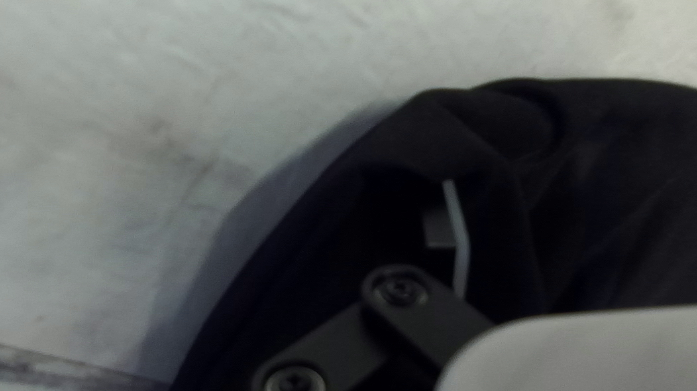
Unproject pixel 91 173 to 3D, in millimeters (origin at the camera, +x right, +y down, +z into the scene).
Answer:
(-47, -4, 130)

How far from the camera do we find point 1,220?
12.6 centimetres

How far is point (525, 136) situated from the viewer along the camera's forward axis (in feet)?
0.585

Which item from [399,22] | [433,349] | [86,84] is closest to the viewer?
[433,349]

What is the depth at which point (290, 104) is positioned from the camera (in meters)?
0.143

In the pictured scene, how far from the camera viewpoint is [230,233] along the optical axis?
157mm

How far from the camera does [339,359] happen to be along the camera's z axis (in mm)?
103

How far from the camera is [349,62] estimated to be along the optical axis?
0.474 ft

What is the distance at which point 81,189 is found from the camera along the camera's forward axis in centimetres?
13.1

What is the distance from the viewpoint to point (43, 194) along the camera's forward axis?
12.7cm

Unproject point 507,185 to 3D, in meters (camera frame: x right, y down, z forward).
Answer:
(0.038, -0.003, 0.168)

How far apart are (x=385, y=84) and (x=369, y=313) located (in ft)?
0.208

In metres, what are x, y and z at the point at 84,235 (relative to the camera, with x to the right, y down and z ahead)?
(-0.051, 0.008, 0.138)

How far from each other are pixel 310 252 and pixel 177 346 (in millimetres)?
44

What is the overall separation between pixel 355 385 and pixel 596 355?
3.5 cm

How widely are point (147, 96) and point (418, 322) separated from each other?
0.207 feet

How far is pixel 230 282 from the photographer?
16.7cm

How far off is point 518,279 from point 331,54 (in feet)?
0.245

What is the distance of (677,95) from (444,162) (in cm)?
11.0

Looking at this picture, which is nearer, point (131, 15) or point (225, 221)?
point (131, 15)

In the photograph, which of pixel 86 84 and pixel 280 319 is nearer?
pixel 86 84

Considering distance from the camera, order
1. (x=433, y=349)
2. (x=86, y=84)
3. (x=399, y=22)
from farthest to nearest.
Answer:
(x=399, y=22) > (x=86, y=84) > (x=433, y=349)
